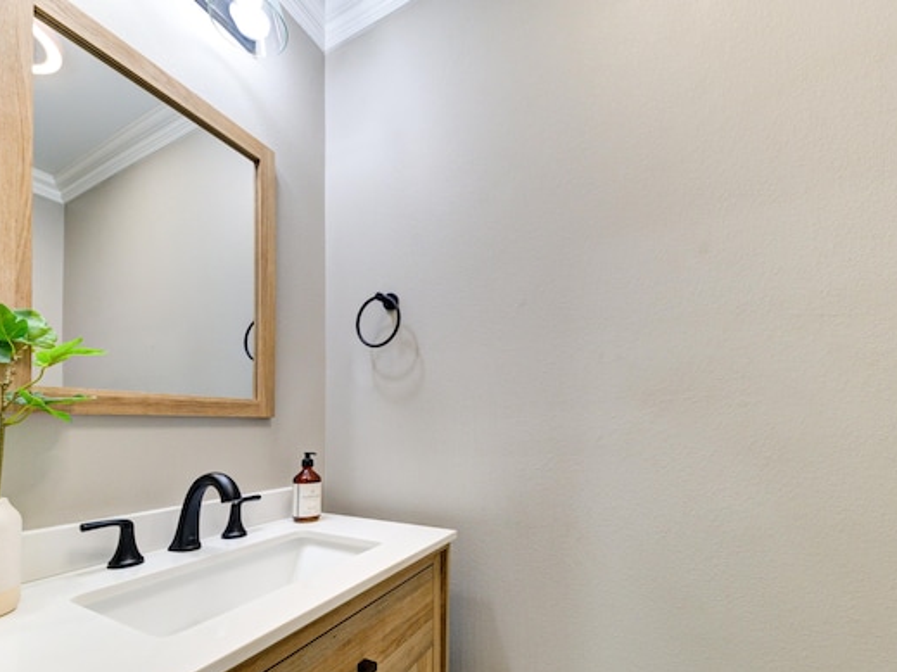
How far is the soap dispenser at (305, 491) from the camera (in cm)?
121.6
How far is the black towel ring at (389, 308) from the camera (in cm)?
135.7
